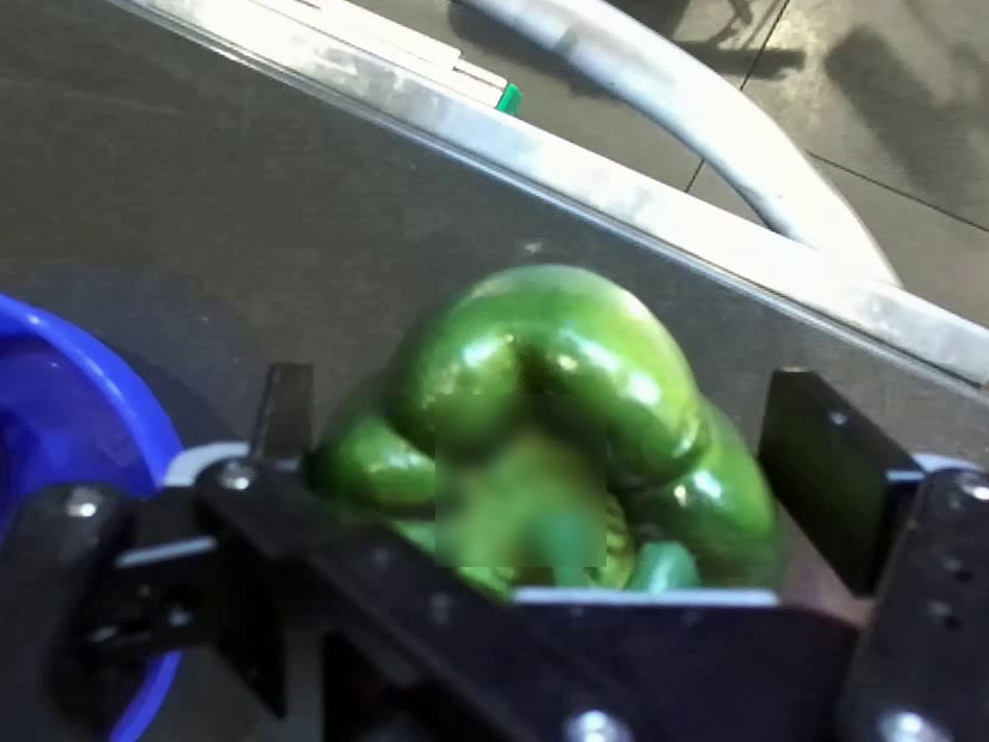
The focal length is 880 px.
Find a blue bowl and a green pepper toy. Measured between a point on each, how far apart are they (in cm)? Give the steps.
Blue bowl: at (78, 426), depth: about 25.6 cm
Green pepper toy: at (531, 444), depth: about 13.8 cm
Gap across the image: about 11.2 cm
Depth gap = 25.6 - 13.8 = 11.8 cm
Total distance = sqrt(gap across the image^2 + depth gap^2) = sqrt(11.2^2 + 11.8^2) = 16.3 cm
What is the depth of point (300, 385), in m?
0.15
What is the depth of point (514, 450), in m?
0.14
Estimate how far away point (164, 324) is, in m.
0.25
